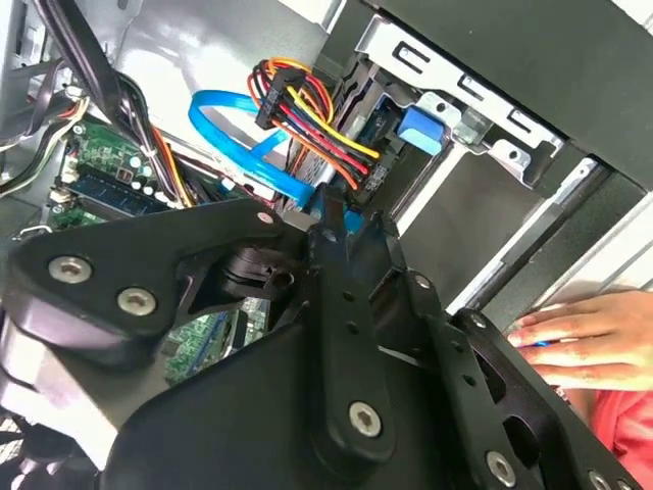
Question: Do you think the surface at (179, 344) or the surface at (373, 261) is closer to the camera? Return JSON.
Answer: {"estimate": "surface at (373, 261)"}

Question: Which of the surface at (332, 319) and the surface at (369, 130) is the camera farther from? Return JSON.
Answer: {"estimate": "surface at (369, 130)"}

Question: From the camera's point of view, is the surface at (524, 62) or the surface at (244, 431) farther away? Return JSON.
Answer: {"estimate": "surface at (524, 62)"}

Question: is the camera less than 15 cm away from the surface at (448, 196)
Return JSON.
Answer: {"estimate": false}

